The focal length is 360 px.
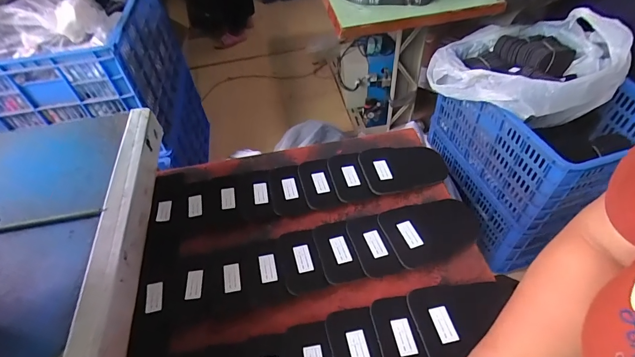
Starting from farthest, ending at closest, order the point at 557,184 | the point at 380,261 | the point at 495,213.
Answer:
the point at 495,213
the point at 557,184
the point at 380,261

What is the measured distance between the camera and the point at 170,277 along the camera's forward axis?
0.49 meters

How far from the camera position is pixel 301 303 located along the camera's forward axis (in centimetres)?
45.7

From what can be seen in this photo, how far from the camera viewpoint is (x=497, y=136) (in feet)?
3.57

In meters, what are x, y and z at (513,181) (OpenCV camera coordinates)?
(0.587, 0.008, 1.067)

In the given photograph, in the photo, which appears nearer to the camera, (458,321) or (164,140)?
(458,321)

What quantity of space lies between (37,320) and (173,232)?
209 mm

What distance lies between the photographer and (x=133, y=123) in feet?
1.67

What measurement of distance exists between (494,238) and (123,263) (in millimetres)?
1189

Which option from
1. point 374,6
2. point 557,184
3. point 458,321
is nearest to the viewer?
point 458,321

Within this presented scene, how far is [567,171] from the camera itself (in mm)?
857

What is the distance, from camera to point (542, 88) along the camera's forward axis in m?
0.93

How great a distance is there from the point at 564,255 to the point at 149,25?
1322 millimetres

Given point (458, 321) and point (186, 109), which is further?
point (186, 109)

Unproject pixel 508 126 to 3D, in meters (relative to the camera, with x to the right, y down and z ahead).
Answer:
(0.554, -0.152, 1.032)

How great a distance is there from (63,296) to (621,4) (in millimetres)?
1595

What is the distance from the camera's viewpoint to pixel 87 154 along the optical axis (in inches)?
19.41

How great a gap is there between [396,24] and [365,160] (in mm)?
670

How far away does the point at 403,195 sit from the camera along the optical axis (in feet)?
1.82

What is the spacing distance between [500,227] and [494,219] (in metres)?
0.03

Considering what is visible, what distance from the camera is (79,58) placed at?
0.91 m

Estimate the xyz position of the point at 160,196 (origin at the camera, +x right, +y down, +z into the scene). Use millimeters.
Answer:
(-253, 29, 574)

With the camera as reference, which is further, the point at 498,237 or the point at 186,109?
the point at 186,109
